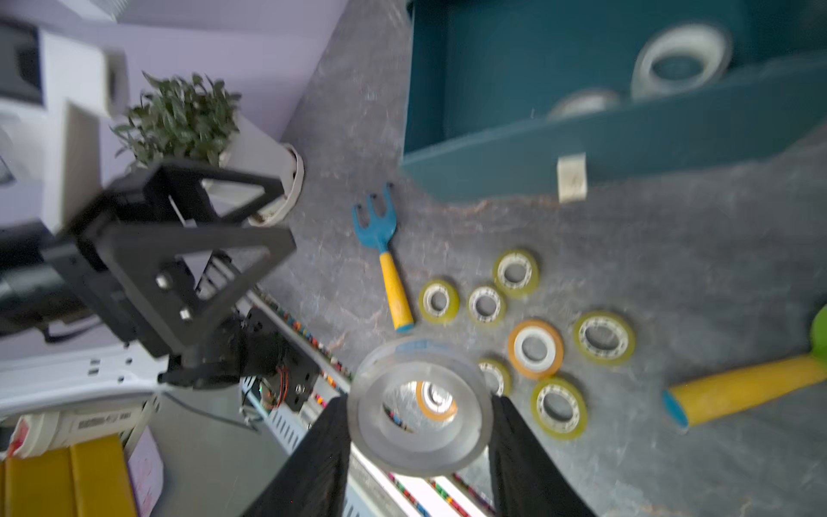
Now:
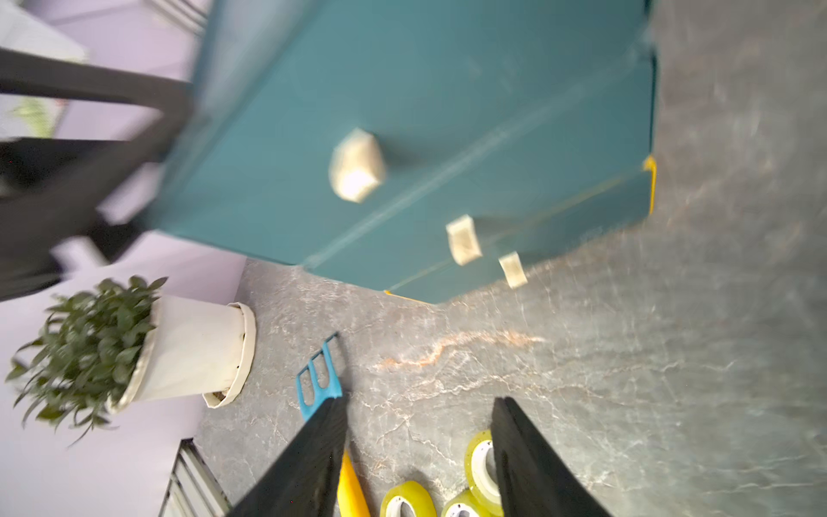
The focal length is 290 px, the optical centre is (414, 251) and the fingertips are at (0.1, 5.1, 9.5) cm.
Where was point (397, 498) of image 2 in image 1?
[435, 285]
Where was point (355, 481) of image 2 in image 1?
[397, 277]
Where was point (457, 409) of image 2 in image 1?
[490, 242]
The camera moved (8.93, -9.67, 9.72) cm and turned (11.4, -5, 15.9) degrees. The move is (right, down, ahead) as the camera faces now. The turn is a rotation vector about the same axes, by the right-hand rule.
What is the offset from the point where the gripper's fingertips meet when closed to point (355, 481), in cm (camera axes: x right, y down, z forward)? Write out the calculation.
Match in image 1: (397, 277)
Lens distortion: small, but non-square pixels can throw off triangulation
Depth ~ 27.9 cm
Right of the camera ~ -5.7 cm
Down from the camera ~ 20.6 cm
Offset = (right, down, depth) - fingertips = (-5.7, 20.6, 27.9) - (0.1, 5.1, 9.5) = (-5.8, 15.5, 18.4) cm
If I closed now, would that point be between the fingertips? no
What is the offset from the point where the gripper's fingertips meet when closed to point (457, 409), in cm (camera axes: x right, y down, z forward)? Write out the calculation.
Match in image 1: (490, 242)
Lens distortion: small, but non-square pixels can throw off triangulation
Depth ~ 24.8 cm
Right of the camera ~ 3.7 cm
Down from the camera ~ 12.5 cm
Offset = (right, down, depth) - fingertips = (3.7, 12.5, 24.8) - (0.1, 5.1, 9.5) = (3.6, 7.4, 15.3) cm
If I closed now, would that point be between the fingertips? no
